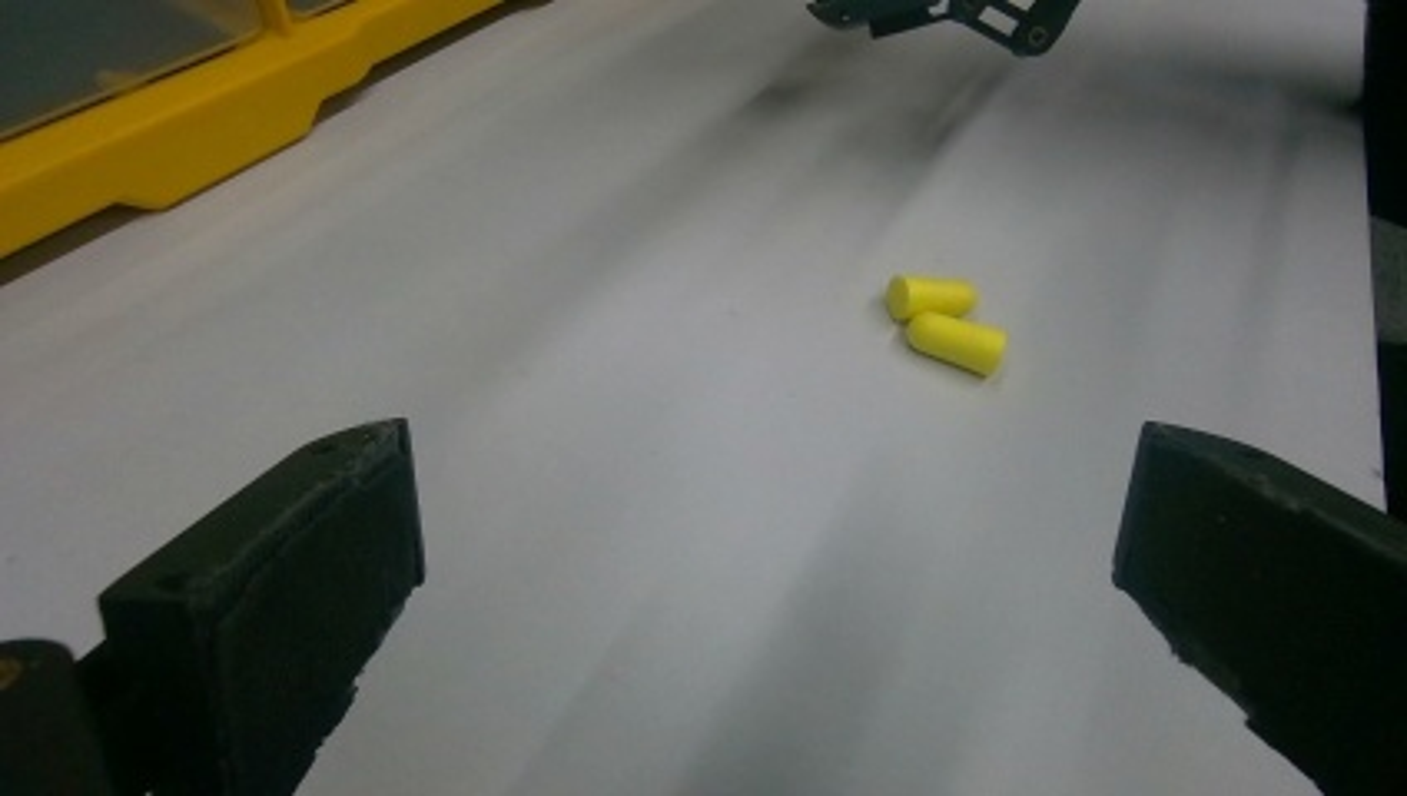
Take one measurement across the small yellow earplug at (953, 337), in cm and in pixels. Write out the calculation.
Physical span ≈ 2.5 cm
Endpoints: (910, 321), (1000, 355)
Span in the image = √((1000 − 910)² + (355 − 321)²) = 96 px
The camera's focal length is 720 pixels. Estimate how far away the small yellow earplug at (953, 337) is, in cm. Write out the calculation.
Depth = focal length × physical span ÷ span in the image = 720 × 2.5 ÷ 96 = 18.8 cm
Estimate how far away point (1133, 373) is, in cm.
20.6
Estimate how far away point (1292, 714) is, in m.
0.067
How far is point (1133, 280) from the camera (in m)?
0.232
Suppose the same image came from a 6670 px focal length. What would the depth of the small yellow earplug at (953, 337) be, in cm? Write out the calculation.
Depth = focal length × physical span ÷ span in the image = 6670 × 2.5 ÷ 96 = 173.7 cm
